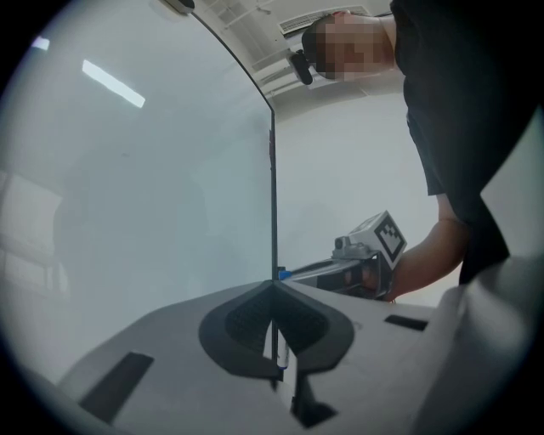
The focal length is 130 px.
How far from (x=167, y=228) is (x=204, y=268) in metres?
0.063

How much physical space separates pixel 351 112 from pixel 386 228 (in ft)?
4.556

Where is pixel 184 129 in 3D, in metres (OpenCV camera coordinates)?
(-0.114, -0.116, 0.129)

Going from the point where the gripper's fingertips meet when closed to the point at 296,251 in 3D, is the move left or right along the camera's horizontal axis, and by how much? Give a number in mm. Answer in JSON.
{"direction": "right", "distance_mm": 149}

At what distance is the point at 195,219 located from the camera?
0.454 feet

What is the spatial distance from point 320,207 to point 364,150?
1.856ft

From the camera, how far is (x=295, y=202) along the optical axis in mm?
911

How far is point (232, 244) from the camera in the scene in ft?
0.603

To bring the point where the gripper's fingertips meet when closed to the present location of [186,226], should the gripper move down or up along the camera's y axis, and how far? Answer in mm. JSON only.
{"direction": "up", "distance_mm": 43}

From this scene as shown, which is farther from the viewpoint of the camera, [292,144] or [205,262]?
[292,144]

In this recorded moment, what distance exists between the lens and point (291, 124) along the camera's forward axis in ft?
3.890

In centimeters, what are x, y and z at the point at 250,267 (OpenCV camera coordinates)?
(-3.7, 8.4, 20.7)

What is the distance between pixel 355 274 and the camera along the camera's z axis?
15.1 cm

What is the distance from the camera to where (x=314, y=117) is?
107.3 centimetres

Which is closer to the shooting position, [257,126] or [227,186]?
[227,186]

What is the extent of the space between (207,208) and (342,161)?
98.2 cm

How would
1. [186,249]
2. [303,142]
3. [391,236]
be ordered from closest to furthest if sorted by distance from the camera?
[186,249], [391,236], [303,142]

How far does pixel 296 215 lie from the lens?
882mm

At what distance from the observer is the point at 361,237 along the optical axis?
0.177 metres

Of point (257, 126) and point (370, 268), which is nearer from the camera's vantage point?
point (370, 268)

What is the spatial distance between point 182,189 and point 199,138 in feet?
0.277

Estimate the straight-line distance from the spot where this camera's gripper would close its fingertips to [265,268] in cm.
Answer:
14.1

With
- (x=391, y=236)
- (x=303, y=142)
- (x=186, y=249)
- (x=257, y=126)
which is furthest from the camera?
(x=303, y=142)

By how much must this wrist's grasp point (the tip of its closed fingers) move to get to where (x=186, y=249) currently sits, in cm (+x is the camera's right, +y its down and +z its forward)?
(-10.2, -1.8, 1.4)

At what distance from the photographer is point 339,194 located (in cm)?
78.0

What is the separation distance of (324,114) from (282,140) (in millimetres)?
518

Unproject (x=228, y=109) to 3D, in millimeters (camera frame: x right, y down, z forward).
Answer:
(-89, -222, 208)
